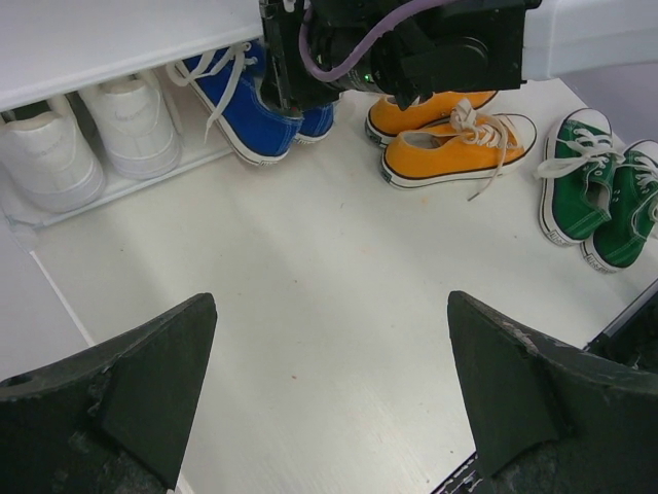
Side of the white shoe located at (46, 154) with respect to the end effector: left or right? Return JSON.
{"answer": "left"}
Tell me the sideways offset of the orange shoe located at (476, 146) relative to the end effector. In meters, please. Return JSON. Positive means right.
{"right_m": 0.190}
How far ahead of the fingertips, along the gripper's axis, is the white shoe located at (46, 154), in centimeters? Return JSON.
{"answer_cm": 21.6}
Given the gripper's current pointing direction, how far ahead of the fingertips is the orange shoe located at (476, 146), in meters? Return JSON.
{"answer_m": 0.352}
